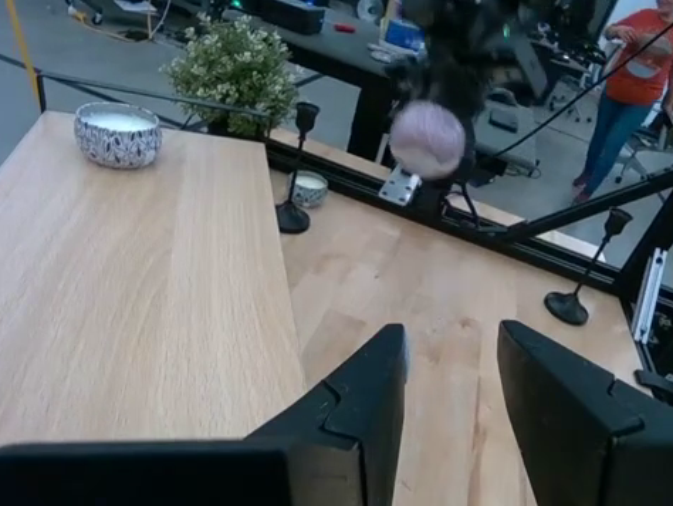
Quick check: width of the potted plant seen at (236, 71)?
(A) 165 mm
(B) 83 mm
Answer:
(A) 165 mm
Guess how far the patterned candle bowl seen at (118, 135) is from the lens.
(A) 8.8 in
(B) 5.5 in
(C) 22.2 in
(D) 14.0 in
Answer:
(D) 14.0 in
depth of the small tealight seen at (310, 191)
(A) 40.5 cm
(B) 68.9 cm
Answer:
(B) 68.9 cm
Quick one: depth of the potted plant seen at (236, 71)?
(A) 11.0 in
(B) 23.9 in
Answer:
(B) 23.9 in
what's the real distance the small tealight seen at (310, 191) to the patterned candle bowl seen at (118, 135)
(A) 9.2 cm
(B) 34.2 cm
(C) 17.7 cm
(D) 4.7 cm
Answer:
(B) 34.2 cm
